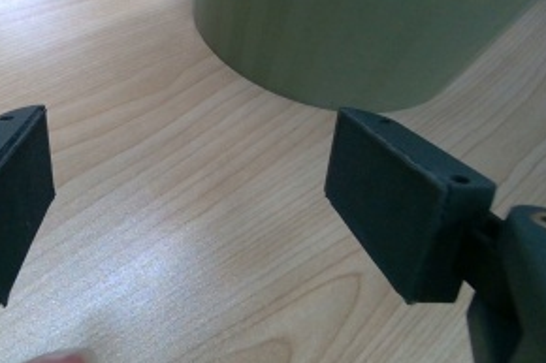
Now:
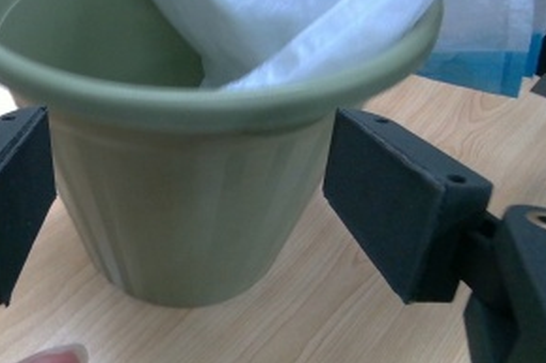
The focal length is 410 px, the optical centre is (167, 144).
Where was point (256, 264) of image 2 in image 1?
[479, 40]
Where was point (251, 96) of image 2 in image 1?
out of view
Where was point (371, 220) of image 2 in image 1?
on the gripper
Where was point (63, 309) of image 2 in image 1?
[183, 96]
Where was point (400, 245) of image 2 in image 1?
on the gripper
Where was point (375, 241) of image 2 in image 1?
on the gripper
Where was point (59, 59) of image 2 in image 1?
out of view
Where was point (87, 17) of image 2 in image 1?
out of view
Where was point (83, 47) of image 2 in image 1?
out of view
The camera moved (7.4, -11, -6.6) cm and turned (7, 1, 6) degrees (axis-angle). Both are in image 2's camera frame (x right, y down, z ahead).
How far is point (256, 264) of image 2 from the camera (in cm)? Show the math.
Same point in image 1: (479, 40)
Lens distortion: small
Without the rotation = (479, 40) rotated by (-7, -1, -6) degrees = (450, 63)
Shift in y = 63 - 264 = -201 px
Pixels from centre = 63 - 144 = -81 px
Depth = (focal length · move down - pixels from centre · move ahead) / shift = (410 · (-11) - (-81) · (-6.6)) / (-201) = (-4510 - 534.6) / (-201) = -5044.6 / (-201) = 25.1 cm
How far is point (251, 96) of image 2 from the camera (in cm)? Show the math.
Same point in image 1: out of view, so can't triangulate
Depth by eye ≈ 12.2 cm
